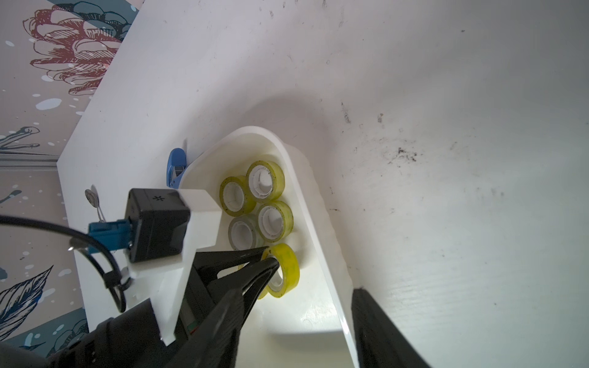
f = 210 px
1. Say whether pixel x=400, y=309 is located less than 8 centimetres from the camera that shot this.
No
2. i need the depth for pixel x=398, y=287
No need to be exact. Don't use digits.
Nineteen centimetres
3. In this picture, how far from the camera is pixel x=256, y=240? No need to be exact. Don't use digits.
Twenty-four centimetres
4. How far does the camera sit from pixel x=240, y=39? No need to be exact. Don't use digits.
Twenty-seven centimetres
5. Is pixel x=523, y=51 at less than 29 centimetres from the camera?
Yes
